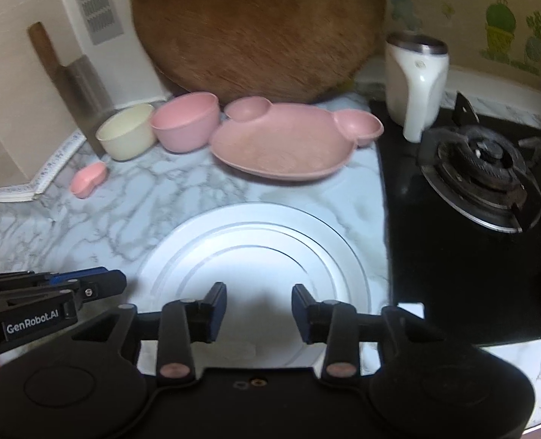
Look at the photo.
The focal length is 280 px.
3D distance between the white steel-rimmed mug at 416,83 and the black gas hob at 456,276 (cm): 22.7
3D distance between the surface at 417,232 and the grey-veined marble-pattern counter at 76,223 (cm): 46.2
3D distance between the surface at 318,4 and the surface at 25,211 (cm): 60.9
